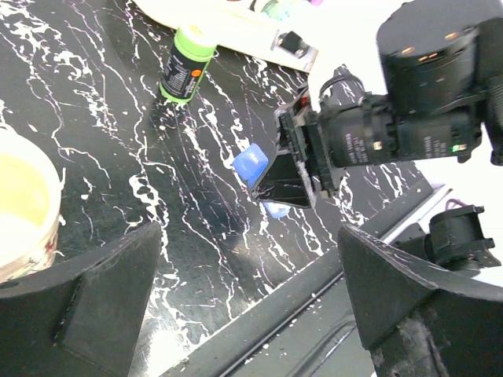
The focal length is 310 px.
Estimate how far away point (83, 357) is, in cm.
8.2
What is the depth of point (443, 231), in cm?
41.9
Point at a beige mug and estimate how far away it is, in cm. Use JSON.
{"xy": [30, 184], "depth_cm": 21.8}
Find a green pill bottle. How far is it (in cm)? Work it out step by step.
Position in the image: (194, 47)
Endpoints: (170, 56), (203, 72)
Apparent size = sqrt((203 - 170)^2 + (72 - 56)^2) = 37 px
Actual size: about 4.4 cm
Distance from the camera = focal length * actual size / apparent size = 310 * 4.4 / 37 = 36.9 cm
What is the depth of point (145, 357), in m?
0.290
